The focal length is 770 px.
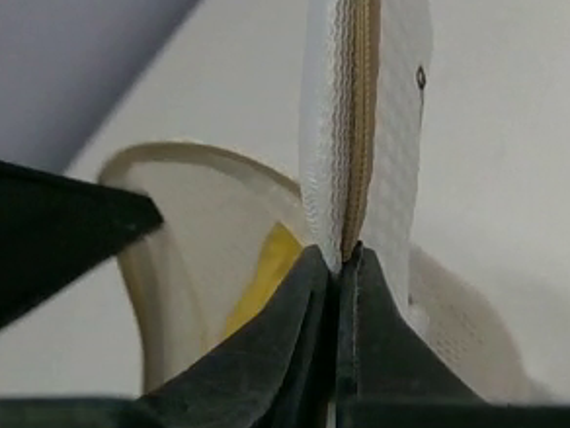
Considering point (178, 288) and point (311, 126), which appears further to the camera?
point (178, 288)

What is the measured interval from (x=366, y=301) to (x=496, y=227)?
386mm

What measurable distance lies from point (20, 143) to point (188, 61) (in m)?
0.166

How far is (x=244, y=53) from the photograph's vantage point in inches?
26.85

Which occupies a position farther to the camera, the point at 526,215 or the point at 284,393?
the point at 526,215

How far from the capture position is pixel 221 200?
0.302 meters

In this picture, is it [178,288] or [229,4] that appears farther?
[229,4]

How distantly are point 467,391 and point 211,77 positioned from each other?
24.52 inches

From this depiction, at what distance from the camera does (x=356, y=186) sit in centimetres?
13.2

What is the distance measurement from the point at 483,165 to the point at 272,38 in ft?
0.829

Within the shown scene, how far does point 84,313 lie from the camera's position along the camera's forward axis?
1.972 feet

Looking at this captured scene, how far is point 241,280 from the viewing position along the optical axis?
31.8 cm

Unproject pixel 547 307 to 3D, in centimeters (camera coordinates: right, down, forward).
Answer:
(15.2, 5.5, 43.6)

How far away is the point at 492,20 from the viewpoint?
57.2cm

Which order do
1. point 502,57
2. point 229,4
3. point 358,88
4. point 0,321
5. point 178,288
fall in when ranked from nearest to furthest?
point 358,88
point 0,321
point 178,288
point 502,57
point 229,4

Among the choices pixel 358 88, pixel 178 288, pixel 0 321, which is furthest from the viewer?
pixel 178 288

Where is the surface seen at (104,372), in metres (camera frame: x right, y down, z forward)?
(-0.125, 0.110, 0.562)

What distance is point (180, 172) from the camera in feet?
0.980

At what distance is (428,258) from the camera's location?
1.507 ft

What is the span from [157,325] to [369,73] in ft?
0.724

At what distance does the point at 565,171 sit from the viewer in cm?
47.7

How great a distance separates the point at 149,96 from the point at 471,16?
299 millimetres

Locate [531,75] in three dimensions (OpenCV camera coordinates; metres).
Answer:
(0.175, -0.098, 0.527)
